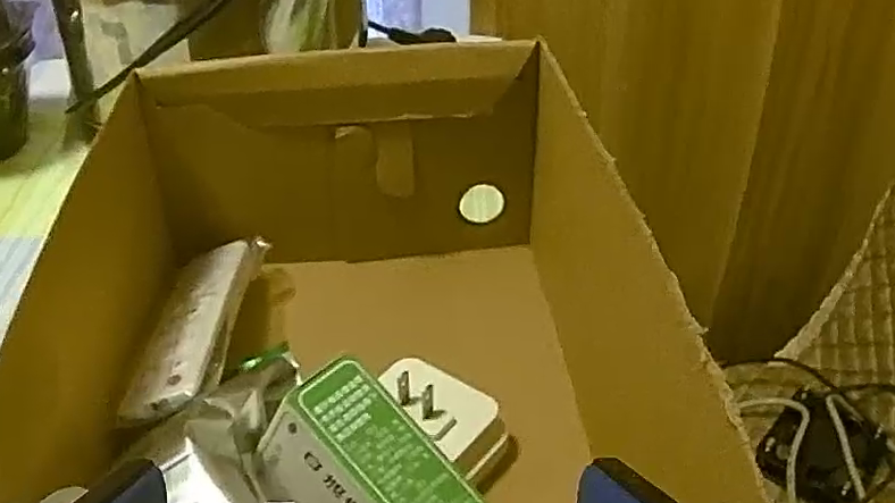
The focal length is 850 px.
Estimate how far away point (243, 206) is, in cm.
46.3
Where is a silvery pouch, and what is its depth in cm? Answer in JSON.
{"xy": [229, 435], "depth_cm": 26.5}
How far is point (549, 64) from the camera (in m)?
0.399
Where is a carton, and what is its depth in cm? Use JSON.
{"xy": [605, 175], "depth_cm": 32.0}
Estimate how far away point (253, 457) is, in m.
0.267
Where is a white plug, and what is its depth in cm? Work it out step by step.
Location: (458, 413)
Edges: (405, 358), (503, 462)
Apparent span = √((503 - 405)² + (462 - 358)²) = 143 px
Actual span ≈ 6.3 cm
Depth = focal length × actual span / apparent span = 850 × 6.3 / 143 = 37.4 cm
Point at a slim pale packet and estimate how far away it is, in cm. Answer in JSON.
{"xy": [197, 328], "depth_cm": 37.6}
